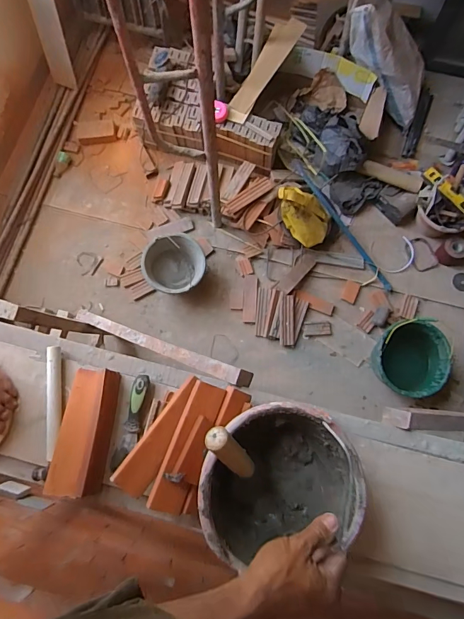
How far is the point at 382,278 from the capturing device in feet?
6.02

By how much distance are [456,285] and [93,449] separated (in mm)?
1752

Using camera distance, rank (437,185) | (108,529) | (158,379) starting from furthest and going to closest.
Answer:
(437,185) → (108,529) → (158,379)

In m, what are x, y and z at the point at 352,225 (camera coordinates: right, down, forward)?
(0.596, -0.413, 1.921)

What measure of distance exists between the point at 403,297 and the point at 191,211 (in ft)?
3.61

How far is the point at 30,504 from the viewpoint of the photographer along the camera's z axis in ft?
4.42

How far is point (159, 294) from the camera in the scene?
1.87 m

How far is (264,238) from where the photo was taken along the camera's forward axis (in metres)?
1.89

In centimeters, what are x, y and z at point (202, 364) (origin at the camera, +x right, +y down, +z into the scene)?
(-6.6, 12.1, 86.2)

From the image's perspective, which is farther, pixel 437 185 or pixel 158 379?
pixel 437 185

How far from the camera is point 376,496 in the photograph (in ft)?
2.35

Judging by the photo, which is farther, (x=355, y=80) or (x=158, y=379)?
(x=355, y=80)

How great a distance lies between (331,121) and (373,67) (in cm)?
32.4

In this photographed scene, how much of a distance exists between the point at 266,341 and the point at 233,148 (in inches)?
37.49

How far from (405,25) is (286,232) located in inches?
52.84

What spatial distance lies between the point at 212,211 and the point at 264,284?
0.44m

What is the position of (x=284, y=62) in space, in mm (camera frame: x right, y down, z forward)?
(267, -1250, 1969)

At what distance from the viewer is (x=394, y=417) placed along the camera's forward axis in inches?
30.70

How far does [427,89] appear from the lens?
2117mm

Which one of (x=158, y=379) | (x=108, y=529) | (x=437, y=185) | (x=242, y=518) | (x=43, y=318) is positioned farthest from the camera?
(x=437, y=185)

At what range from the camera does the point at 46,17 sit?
70.59 inches

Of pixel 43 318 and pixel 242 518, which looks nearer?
pixel 242 518

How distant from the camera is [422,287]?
1829mm
